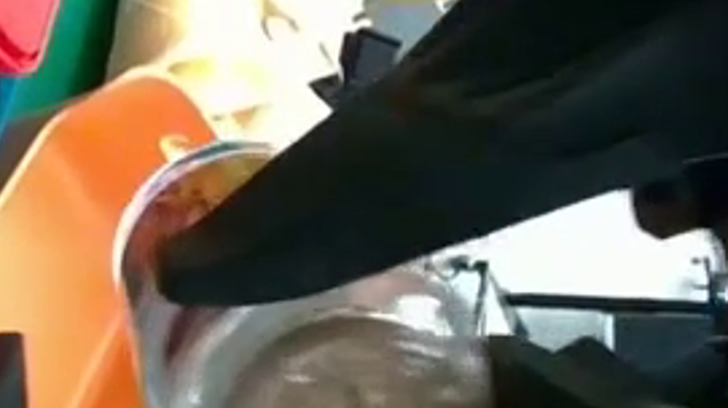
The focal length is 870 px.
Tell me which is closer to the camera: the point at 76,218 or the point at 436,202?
the point at 436,202

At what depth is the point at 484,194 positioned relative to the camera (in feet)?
0.319

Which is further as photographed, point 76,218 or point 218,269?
point 76,218

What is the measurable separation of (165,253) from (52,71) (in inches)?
11.86

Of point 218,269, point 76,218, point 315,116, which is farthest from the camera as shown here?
point 315,116

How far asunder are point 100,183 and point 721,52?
308 millimetres

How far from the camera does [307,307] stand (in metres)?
0.097

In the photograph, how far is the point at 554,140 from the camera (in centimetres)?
9.7

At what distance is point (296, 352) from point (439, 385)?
0.68 inches

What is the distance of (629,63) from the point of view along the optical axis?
0.096 m

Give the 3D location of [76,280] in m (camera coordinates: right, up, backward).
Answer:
(-0.129, -0.035, -0.376)

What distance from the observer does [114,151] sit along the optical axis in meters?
0.345

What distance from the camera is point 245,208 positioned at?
3.89 inches

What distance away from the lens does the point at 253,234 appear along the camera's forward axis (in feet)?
0.313

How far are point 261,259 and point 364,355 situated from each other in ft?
0.050

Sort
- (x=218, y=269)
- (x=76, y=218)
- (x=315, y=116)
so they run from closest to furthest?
(x=218, y=269) < (x=76, y=218) < (x=315, y=116)

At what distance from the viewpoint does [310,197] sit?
0.097 metres

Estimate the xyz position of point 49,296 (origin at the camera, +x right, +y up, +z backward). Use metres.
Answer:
(-0.137, -0.041, -0.362)

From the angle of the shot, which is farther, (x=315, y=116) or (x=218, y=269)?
(x=315, y=116)

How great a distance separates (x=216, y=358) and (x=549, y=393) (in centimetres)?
3.5

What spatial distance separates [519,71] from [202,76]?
306mm

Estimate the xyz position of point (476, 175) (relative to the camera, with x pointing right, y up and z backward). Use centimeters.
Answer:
(1.1, 0.3, -9.6)

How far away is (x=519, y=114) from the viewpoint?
0.097 meters
